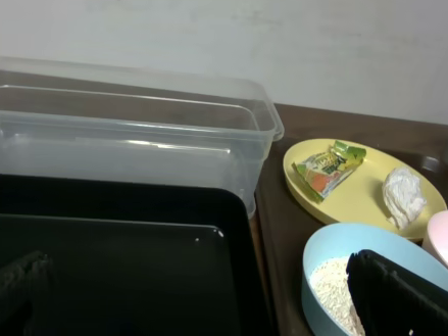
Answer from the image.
Input: Distance from the jaw tips to the yellow plate at x=359, y=201 along the approach axis? Round it. Reply in plain English.
Output: It's 25 cm.
Input: need to line the fingers up with the yellow plate at x=359, y=201, which way, left or right? Reply in plain English.
Output: It's right for the yellow plate at x=359, y=201.
Input: What's the approach-axis offset to the wrapper at x=327, y=166 from the fingertips? Round it. Reply in plain English.
Output: Close to 30 cm.
Input: Estimate how far the wrapper at x=327, y=166 sits to the left or right of the gripper tips. Round it. Reply in plain English.
Output: 16 cm to the right or so.
